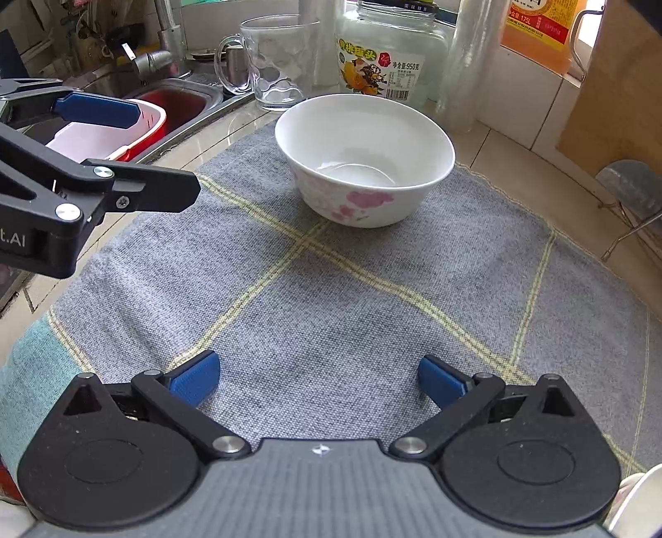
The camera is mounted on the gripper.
I'm wondering how far the surface at <511, 323> is from the surface at <376, 391>. Roughly is fine.
Answer:
10 cm
farther from camera: the surface at <504, 435> or the surface at <543, 220>?
Answer:
the surface at <543, 220>
I want to know how far the surface at <242, 155> is from the camera. Roughly is fine.
Answer:
23 cm
which is deeper the surface at <376, 391> or the surface at <497, 96>
Answer:
the surface at <497, 96>
From this vantage point, how far off is the surface at <264, 135>? Roughly is fine.
Answer:
25 cm
If I'm looking through this camera, how far away is the surface at <511, 323>? Roughly is fine.
Answer:
16 cm
Judging from the image, how far is the surface at <264, 135> from the surface at <497, 96>? Roughly is fine.
Answer:
27 cm
Determine the distance from the surface at <504, 435> to the surface at <543, 220>. Roughly is fine.
Answer:
24 cm
